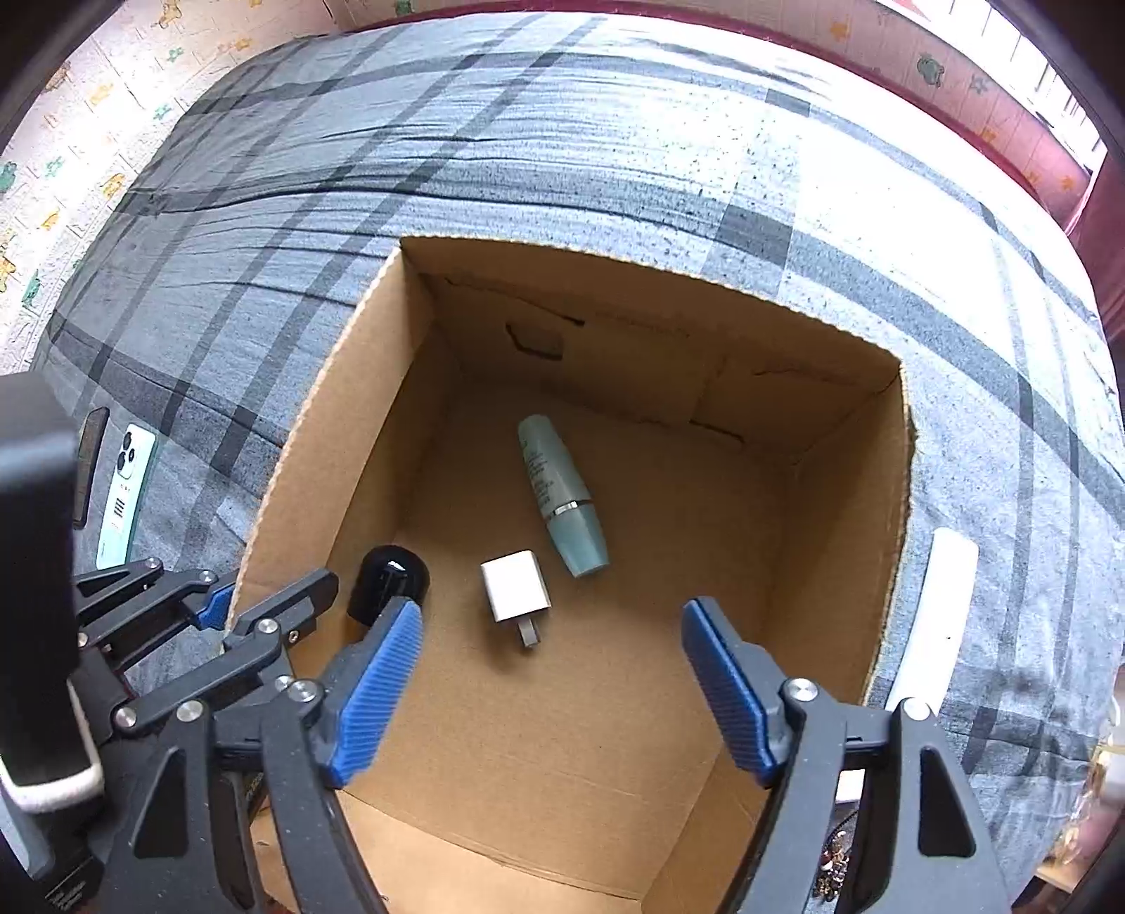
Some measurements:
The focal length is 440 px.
Tell me if the white charger plug would slide into a 60 mm opening without touching the sides. Write 1 for yes and 0 for no.
Answer:
1
Does the teal bottle have a width larger than 50 mm? Write 1 for yes and 0 for no.
Answer:
0
The teal bottle — how long is it? No need to be exact.
Answer:
86 mm
Which one's further back, the white charger plug or the open cardboard box?
Answer:
The white charger plug
the depth at the black cylinder? No need to be exact.
Answer:
198 mm
